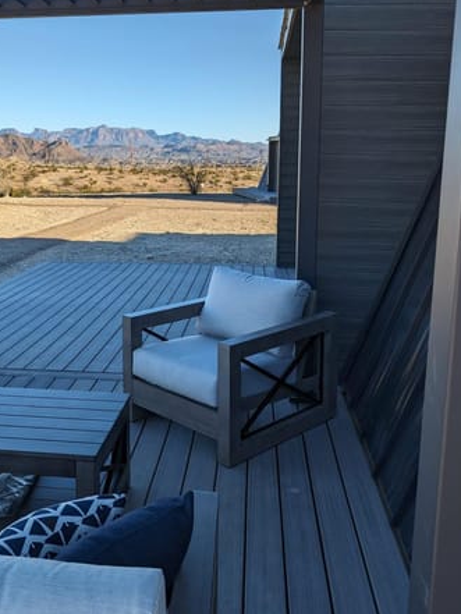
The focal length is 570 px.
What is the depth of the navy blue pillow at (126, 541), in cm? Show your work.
Edge pixels: (60, 553), (171, 597)
True span ~ 19.5 cm
Apparent span = sqrt((171 - 60)**2 + (597 - 553)**2) = 119 px
Distance from the camera = focal length * true span / apparent span = 570 * 19.5 / 119 = 93.4 cm
